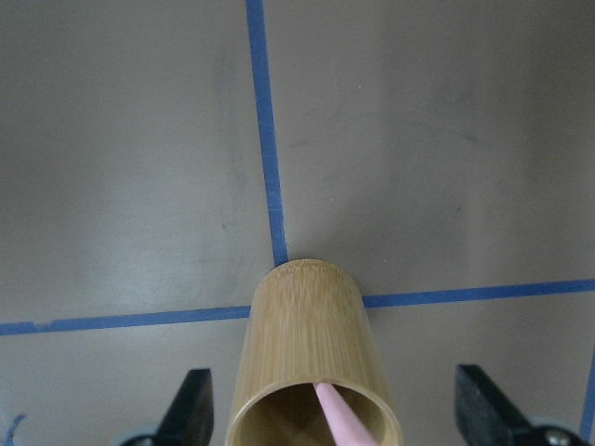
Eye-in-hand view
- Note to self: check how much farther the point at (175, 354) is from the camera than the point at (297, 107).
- About 6.2 centimeters
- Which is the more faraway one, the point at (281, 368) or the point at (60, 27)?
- The point at (60, 27)
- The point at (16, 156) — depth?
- About 28.0 centimeters
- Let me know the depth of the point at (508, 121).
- About 27.2 centimeters
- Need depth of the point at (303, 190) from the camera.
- About 28.7 centimeters
